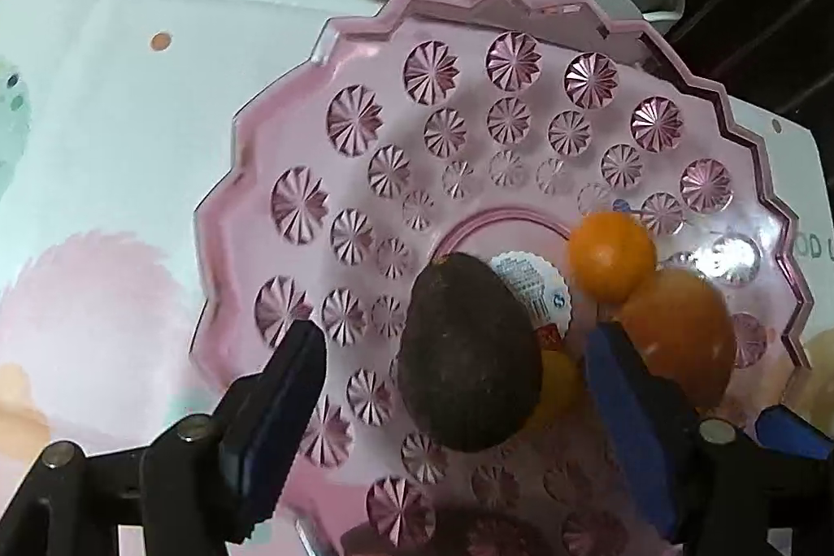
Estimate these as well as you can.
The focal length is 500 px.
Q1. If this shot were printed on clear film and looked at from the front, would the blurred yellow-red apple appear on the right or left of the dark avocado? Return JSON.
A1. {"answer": "right"}

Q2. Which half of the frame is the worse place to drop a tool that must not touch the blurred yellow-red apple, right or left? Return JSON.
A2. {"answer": "right"}

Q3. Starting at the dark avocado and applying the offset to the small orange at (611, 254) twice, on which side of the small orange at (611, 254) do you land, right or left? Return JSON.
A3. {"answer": "right"}

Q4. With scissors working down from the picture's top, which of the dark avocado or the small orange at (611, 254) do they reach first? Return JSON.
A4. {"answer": "the small orange"}

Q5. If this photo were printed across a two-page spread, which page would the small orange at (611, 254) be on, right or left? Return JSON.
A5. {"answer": "right"}

